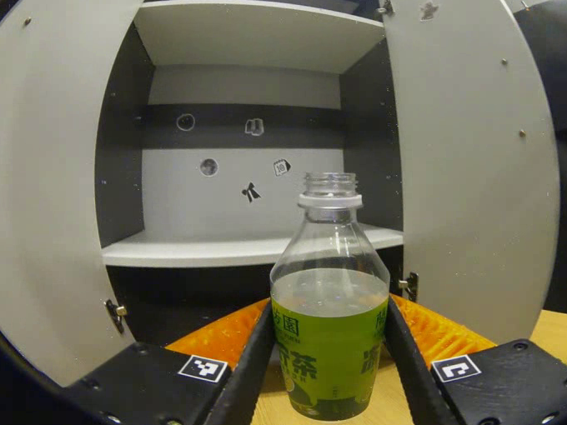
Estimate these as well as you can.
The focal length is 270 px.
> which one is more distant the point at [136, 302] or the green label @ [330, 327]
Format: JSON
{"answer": "point at [136, 302]"}
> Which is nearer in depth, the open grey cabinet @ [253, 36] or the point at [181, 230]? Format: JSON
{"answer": "open grey cabinet @ [253, 36]"}
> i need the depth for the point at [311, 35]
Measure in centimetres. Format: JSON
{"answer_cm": 42.1}
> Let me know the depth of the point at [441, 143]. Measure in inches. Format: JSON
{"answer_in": 12.2}
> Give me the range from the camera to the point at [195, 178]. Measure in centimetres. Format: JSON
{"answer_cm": 59.5}
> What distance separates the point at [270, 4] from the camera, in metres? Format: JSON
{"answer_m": 0.321}
